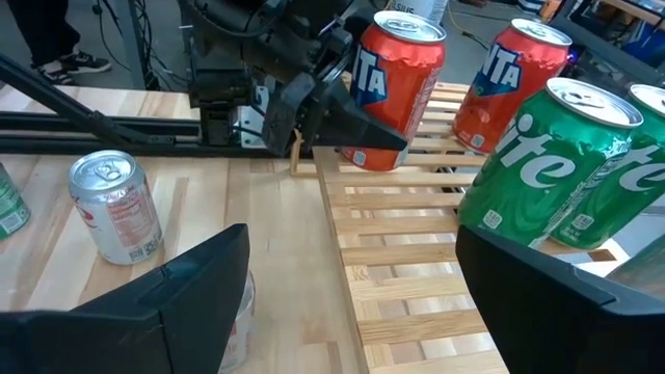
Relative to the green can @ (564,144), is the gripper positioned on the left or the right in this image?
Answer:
Left
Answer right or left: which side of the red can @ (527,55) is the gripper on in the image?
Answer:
Left
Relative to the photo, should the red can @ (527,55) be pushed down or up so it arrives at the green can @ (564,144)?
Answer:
Down
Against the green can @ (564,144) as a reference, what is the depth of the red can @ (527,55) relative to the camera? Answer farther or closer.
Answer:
Farther
